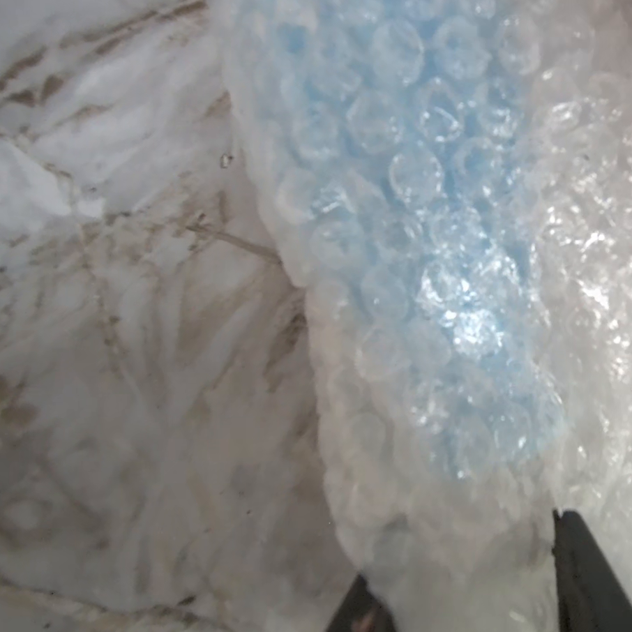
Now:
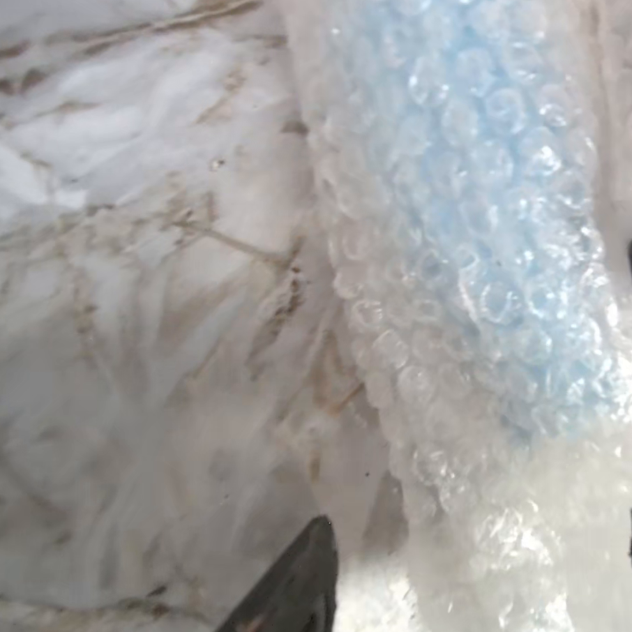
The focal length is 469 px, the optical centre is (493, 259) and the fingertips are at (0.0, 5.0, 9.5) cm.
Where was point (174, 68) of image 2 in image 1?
[180, 58]
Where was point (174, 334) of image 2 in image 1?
[192, 344]
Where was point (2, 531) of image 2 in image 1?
[51, 533]
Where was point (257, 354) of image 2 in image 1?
[274, 365]
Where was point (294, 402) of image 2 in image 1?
[312, 417]
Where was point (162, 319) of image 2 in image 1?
[180, 329]
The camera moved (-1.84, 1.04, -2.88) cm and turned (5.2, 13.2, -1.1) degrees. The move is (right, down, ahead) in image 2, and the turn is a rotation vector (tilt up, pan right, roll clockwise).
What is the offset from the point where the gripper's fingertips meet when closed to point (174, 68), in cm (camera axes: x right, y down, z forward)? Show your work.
Same point in image 1: (180, 58)
Lens distortion: small
Corrected for the turn = (180, 58) rotated by (-5.2, -13.2, 1.1) degrees = (14, 63)
Shift in x = 14 - 174 = -160 px
Pixels from centre = 14 - 493 = -479 px
Depth = (focal length × move right - pixels from centre × move ahead) / shift = (469 × (-1.84) - (-479) × (-2.88)) / (-160) = (-862.96 - 1379.52) / (-160) = -2242.48 / (-160) = 14.0 cm
Right of the camera ≈ -9.6 cm
Down from the camera ≈ -5.4 cm
From the fingertips = (right, down, depth) - fingertips = (-9.6, -5.4, 14.0) - (0.0, 5.0, 9.5) = (-9.6, -10.4, 4.5) cm
Between the fingers? no
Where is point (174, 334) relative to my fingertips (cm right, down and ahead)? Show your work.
Same point in image 1: (192, 344)
Lens distortion: small
Corrected for the turn = (192, 344) rotated by (-5.2, -13.2, 1.1) degrees = (-4, 404)
Shift in x = -4 - 174 = -178 px
Pixels from centre = -4 - 493 = -497 px
Depth = (focal length × move right - pixels from centre × move ahead) / shift = (469 × (-1.84) - (-497) × (-2.88)) / (-178) = (-862.96 - 1431.36) / (-178) = -2294.32 / (-178) = 12.9 cm
Right of the camera ≈ -8.8 cm
Down from the camera ≈ 1.9 cm
From the fingertips = (right, down, depth) - fingertips = (-8.8, 1.9, 12.9) - (0.0, 5.0, 9.5) = (-8.8, -3.1, 3.4) cm
Between the fingers? no
